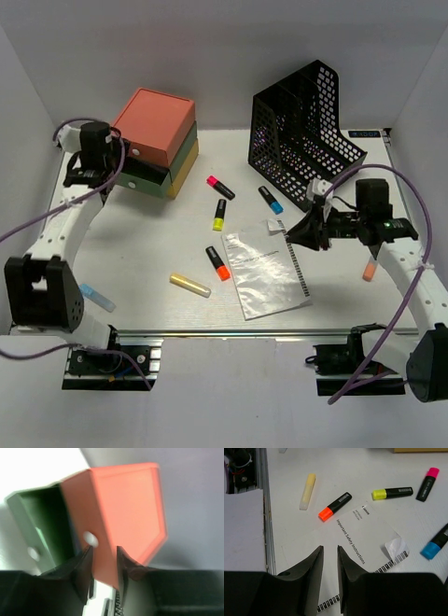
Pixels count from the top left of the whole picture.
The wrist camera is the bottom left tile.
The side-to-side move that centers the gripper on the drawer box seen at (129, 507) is 0.040 m to the right.
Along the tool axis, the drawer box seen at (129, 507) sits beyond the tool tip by 0.106 m.
